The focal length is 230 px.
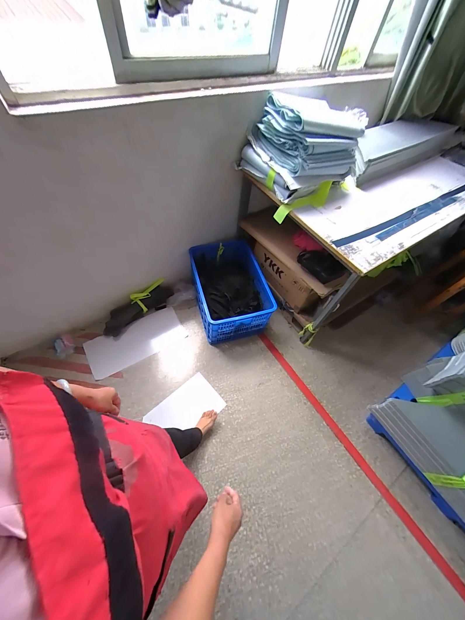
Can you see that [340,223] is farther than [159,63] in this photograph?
Yes

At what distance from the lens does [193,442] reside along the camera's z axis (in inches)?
42.56

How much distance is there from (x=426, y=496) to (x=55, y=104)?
2.160 metres

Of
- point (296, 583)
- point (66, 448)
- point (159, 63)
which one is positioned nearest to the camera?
point (66, 448)

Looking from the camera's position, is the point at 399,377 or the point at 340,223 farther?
the point at 399,377

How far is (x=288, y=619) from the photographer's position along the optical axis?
87.8 centimetres

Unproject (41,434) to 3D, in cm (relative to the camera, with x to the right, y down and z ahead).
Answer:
(-17.9, 11.6, 21.5)

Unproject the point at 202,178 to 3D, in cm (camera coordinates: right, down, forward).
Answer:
(-15.3, -66.9, 116.5)

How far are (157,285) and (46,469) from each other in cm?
136.3

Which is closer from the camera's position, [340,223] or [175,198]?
[340,223]

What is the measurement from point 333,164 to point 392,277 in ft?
3.328

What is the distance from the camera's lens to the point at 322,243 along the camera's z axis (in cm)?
102.1

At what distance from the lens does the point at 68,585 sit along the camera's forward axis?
0.163 m

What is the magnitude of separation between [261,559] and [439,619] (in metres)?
0.724

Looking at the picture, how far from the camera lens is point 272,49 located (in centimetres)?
102.5

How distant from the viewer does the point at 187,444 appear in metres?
1.047

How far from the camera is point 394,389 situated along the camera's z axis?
4.348ft

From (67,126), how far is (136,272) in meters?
0.853

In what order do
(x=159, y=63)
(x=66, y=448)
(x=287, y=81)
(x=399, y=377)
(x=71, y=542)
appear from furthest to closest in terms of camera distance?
(x=399, y=377) → (x=287, y=81) → (x=159, y=63) → (x=66, y=448) → (x=71, y=542)

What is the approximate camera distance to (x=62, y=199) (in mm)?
1031

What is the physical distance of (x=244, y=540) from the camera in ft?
3.252

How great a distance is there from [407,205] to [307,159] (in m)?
0.665

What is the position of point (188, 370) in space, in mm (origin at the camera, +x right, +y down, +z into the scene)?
(-258, 355, 1360)
